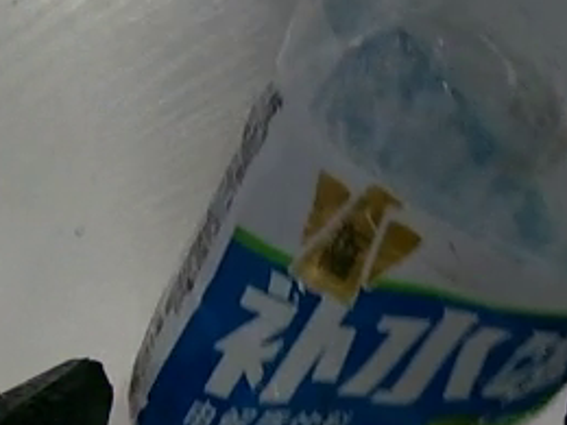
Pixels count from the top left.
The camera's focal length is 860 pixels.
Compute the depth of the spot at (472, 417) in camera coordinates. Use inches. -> 5
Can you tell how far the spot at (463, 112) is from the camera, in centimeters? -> 11
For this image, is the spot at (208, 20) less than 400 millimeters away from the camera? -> yes
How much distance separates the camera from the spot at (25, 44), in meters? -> 0.17
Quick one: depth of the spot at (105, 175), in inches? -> 7
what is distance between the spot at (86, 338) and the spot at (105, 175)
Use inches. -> 2
